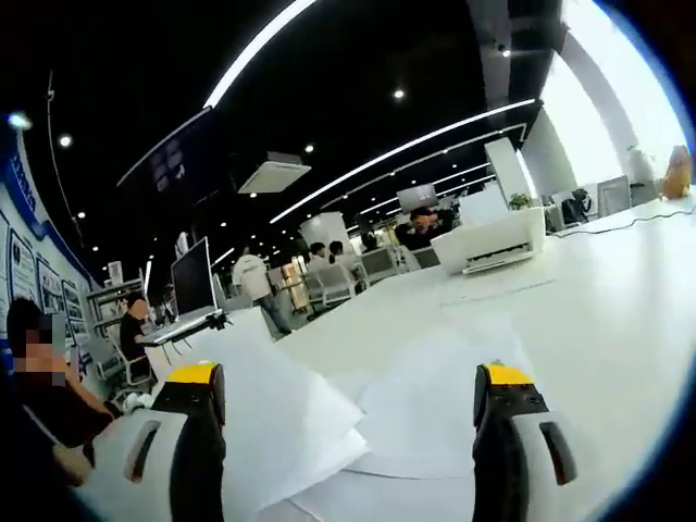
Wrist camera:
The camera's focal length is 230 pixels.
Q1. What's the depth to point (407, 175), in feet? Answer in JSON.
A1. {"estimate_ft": 17.3}

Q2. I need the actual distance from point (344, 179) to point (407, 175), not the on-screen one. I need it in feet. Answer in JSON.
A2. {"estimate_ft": 5.4}

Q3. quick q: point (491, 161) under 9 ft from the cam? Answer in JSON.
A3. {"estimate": false}

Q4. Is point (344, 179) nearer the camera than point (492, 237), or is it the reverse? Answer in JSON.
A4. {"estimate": "point (492, 237)"}

